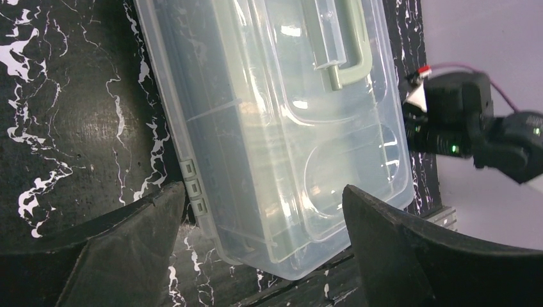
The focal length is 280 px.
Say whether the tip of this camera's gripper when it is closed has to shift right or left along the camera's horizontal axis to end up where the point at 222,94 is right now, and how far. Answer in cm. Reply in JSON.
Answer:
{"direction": "left", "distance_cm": 3.1}

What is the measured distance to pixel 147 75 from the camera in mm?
354

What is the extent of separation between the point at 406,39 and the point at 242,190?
0.676m

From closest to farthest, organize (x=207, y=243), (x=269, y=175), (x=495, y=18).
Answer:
(x=269, y=175) → (x=207, y=243) → (x=495, y=18)

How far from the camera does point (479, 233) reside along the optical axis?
0.752 meters

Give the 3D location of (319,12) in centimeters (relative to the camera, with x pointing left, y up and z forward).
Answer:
(-4.3, 11.8, 22.6)

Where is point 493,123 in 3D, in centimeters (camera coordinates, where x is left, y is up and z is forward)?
(-29.5, 4.3, 35.6)

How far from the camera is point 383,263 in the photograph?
96 millimetres

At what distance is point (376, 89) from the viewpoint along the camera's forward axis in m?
0.269

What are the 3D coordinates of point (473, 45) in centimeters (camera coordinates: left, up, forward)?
(-52.6, 28.1, 69.4)

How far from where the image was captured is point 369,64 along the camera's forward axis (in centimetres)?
26.2

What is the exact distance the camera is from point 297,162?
0.699 ft

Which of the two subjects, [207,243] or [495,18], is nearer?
[207,243]

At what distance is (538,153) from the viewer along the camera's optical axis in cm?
31.2

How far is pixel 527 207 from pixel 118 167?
0.876 m

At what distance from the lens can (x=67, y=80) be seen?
30.7 centimetres

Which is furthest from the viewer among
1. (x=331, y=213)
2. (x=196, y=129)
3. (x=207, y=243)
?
(x=207, y=243)

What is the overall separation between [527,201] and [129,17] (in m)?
0.902

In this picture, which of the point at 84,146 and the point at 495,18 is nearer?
the point at 84,146

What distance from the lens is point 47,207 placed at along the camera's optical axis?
294 millimetres

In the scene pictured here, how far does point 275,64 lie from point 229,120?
5.3cm

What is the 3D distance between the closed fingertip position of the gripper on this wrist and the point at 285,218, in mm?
71

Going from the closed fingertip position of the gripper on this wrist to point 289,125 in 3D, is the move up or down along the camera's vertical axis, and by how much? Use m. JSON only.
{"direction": "up", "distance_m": 0.041}

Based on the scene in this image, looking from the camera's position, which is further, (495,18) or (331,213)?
(495,18)

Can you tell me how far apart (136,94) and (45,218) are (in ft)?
0.558

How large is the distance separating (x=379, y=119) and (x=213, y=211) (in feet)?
0.610

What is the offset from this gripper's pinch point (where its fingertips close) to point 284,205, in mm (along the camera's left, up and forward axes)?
(-16, -20, 61)
